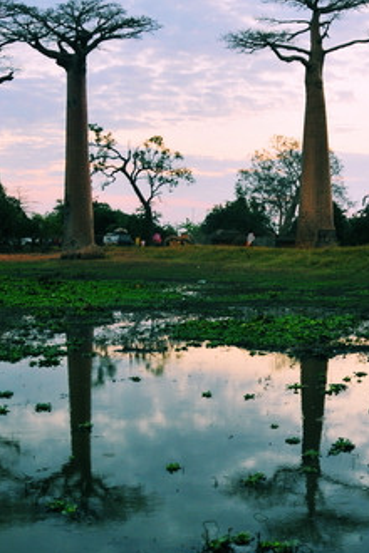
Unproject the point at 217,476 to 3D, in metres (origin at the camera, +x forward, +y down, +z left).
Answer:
(5.31, 1.30, -0.21)

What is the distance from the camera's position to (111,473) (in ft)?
17.8

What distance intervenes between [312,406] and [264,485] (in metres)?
2.39

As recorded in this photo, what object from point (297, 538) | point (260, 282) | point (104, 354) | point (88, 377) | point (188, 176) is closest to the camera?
point (297, 538)

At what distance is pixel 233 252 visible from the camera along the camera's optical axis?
35.5 metres

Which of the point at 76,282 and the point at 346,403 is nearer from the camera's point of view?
the point at 346,403

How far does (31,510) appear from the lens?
476 cm

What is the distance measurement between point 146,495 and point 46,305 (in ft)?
41.1

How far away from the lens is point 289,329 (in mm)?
12789

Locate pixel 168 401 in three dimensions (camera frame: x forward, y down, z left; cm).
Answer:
(768, 117, 15)

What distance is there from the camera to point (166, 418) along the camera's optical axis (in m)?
7.01

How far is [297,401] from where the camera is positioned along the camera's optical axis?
7606mm

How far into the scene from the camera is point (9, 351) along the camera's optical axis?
1069cm

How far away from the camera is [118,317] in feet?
49.4

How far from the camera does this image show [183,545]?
415cm

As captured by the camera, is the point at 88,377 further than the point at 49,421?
Yes

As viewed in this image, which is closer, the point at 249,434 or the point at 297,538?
the point at 297,538

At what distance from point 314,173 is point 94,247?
34.7ft

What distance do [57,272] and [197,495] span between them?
83.8 ft

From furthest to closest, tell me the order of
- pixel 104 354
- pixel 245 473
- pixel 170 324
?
pixel 170 324 > pixel 104 354 > pixel 245 473

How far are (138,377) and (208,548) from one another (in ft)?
16.0

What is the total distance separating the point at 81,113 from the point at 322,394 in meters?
32.3

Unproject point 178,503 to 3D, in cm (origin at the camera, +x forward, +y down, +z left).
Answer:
(479, 134, 4)
